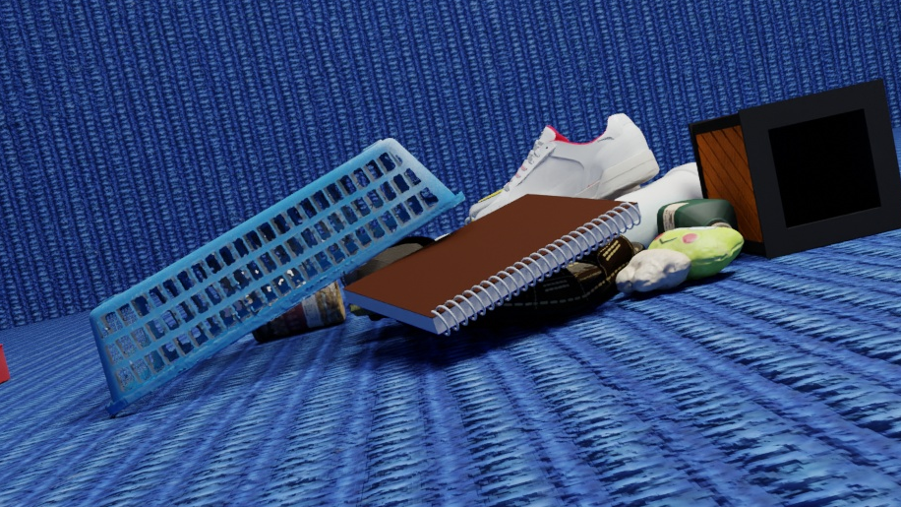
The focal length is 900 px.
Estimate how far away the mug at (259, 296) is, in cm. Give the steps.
Edges: (216, 295), (305, 295)
True size across the line of sight: about 12.1 cm
Apparent size = 305 - 216 = 89 px
Distance = focal length * true size / apparent size = 900 * 12.1 / 89 = 122.4 cm
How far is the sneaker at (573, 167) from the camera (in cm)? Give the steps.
Edges: (470, 207), (658, 171)
True size across the line of sight: about 22.6 cm
Apparent size = sqrt((658 - 470)^2 + (207 - 171)^2) = 191 px
Distance = focal length * true size / apparent size = 900 * 22.6 / 191 = 106.5 cm
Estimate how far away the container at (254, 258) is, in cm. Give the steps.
Edges: (102, 362), (426, 168)
True size across the line of sight: about 37.7 cm
Apparent size = sqrt((426 - 102)^2 + (362 - 168)^2) = 378 px
Distance = focal length * true size / apparent size = 900 * 37.7 / 378 = 89.8 cm
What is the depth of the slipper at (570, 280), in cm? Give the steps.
Edges: (472, 326), (628, 239)
True size across the line of sight: about 16.2 cm
Apparent size = sqrt((628 - 472)^2 + (326 - 239)^2) = 179 px
Distance = focal length * true size / apparent size = 900 * 16.2 / 179 = 81.5 cm
